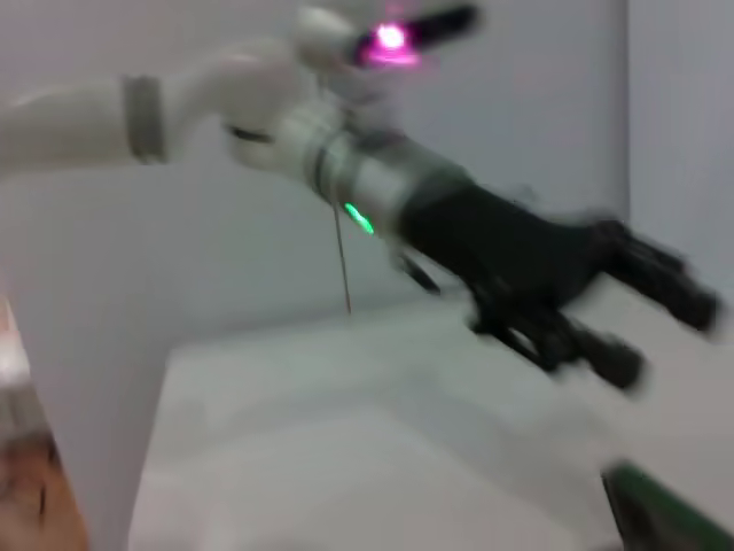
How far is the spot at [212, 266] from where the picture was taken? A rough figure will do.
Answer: Approx. 0.80 m.
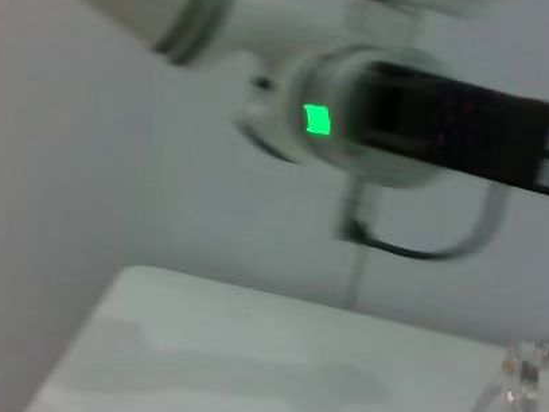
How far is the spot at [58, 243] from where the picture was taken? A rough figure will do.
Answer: Approx. 0.78 m.
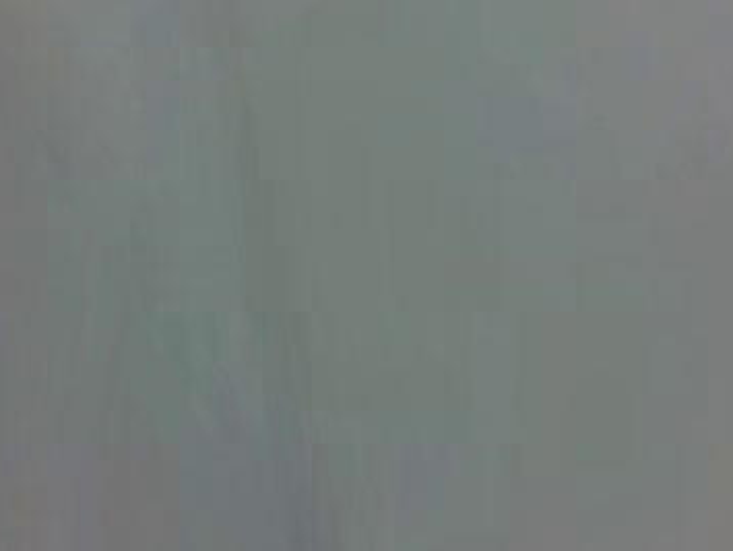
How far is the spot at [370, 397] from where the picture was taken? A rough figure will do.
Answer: Approx. 0.73 m.
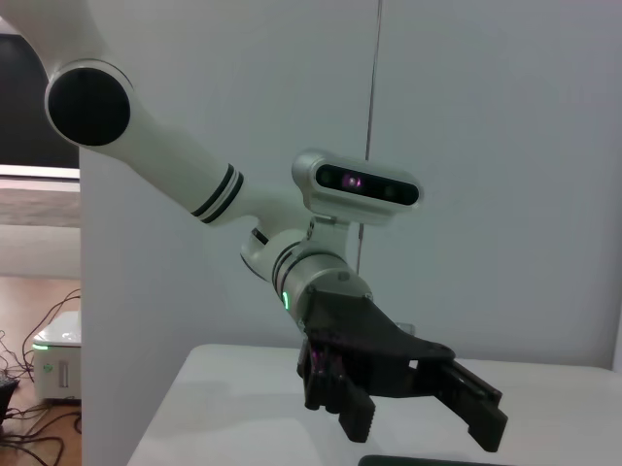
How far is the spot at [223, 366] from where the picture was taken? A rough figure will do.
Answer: Approx. 0.73 m.
